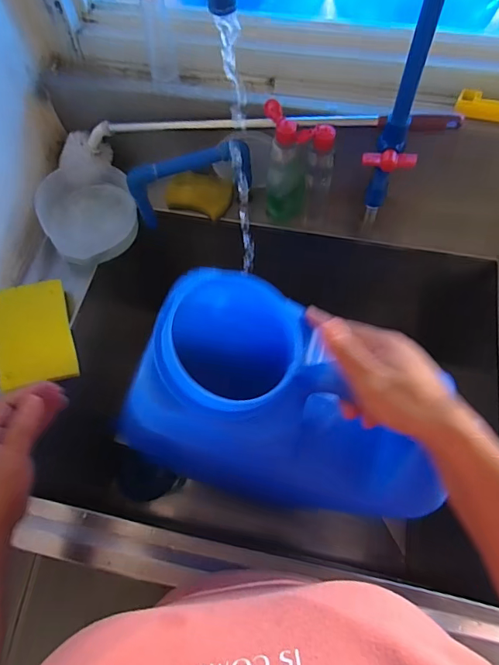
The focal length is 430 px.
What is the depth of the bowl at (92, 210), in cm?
69.3
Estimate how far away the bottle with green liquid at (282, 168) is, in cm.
63.6
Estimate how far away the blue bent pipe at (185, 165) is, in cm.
65.1
